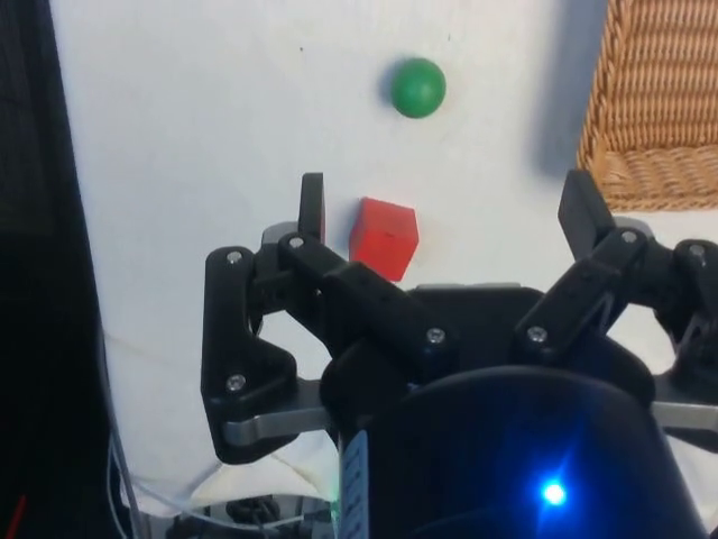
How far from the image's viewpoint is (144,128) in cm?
56.8

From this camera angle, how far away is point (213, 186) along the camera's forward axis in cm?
60.4

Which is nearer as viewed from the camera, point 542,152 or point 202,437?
point 542,152

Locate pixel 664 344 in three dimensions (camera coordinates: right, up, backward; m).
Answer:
(0.326, -0.067, -0.740)

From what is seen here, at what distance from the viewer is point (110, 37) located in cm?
52.1

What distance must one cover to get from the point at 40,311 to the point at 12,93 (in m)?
0.462

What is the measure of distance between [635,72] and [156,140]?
38.9cm

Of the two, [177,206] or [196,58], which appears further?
[177,206]

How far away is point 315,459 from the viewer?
33.17 inches

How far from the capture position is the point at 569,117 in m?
0.572

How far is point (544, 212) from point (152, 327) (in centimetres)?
40.7

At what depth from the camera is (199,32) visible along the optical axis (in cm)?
52.0

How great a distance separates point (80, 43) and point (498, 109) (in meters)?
0.332

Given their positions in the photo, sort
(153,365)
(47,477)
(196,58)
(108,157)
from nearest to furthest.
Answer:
(196,58)
(108,157)
(153,365)
(47,477)

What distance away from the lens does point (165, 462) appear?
2.767ft

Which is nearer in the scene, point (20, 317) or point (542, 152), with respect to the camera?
point (542, 152)

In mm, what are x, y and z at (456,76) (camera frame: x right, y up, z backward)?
(76, 164, -548)

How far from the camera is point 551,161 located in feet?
1.958

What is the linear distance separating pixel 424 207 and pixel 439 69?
13.9cm

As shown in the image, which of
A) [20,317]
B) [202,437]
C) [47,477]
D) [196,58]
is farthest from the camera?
[20,317]

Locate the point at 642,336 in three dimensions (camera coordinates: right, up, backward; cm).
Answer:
(29.9, -5.8, -73.2)

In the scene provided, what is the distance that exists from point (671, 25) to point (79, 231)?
4.613 feet

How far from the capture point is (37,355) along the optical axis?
1396mm
